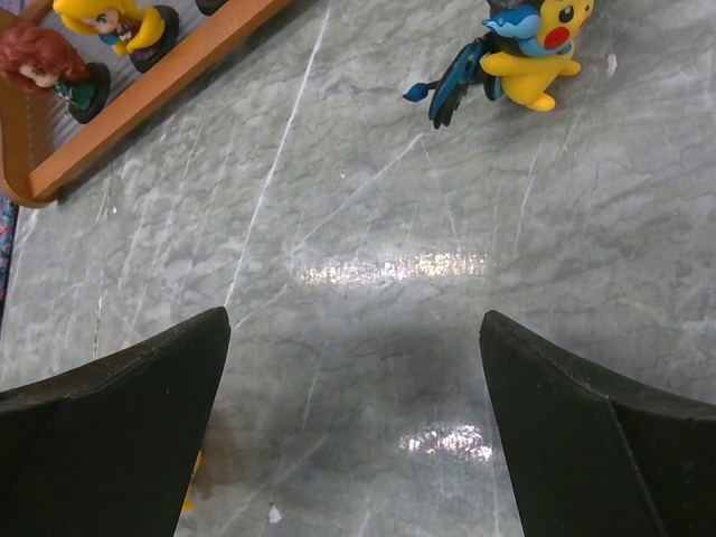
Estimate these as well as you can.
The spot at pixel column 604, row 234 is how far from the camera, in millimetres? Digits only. 170
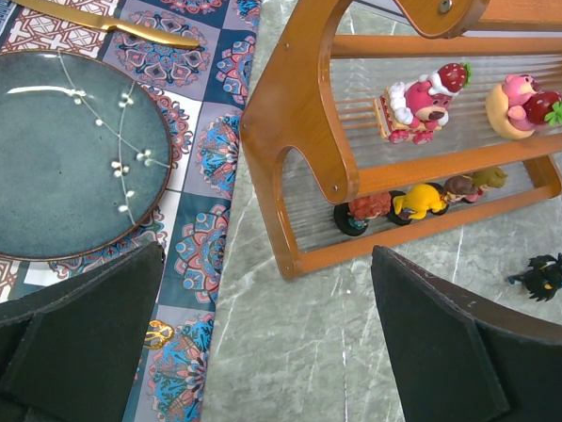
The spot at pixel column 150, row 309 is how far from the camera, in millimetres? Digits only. 137
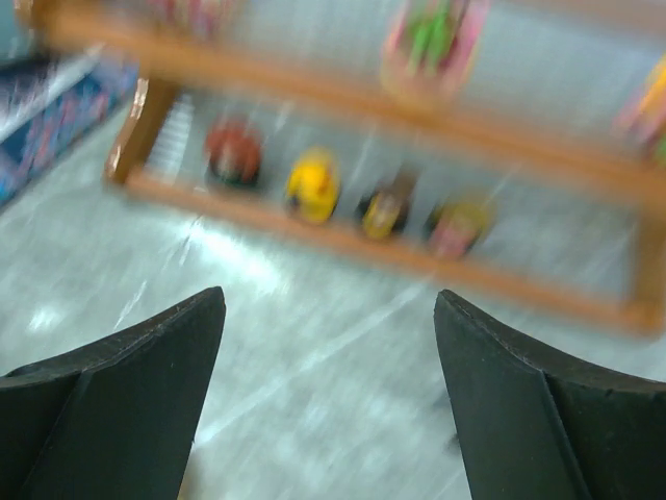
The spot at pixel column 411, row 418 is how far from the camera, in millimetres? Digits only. 337
